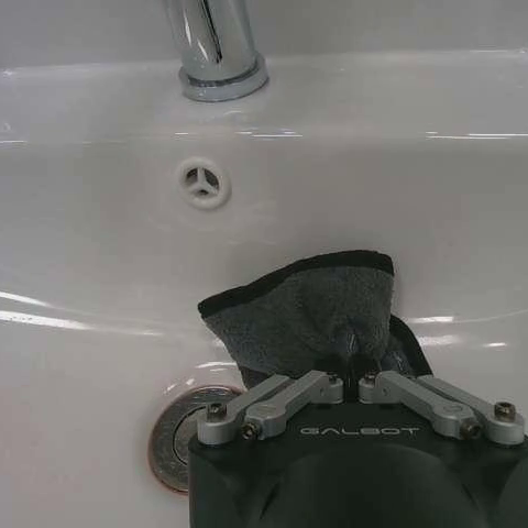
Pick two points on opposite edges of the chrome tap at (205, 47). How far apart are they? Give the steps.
True size ≈ 4.2 cm
Edge pixels: (179, 54), (252, 37)
Apparent size = √((252 - 179)² + (54 - 37)²) = 75 px
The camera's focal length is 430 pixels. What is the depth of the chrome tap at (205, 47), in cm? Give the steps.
Depth = focal length · true size / apparent size = 430 · 4.2 / 75 = 24.1 cm
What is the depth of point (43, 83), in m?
0.280
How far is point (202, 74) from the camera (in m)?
0.240
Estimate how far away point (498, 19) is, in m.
0.250
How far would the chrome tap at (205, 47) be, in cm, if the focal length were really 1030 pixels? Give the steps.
Depth = focal length · true size / apparent size = 1030 · 4.2 / 75 = 57.7 cm
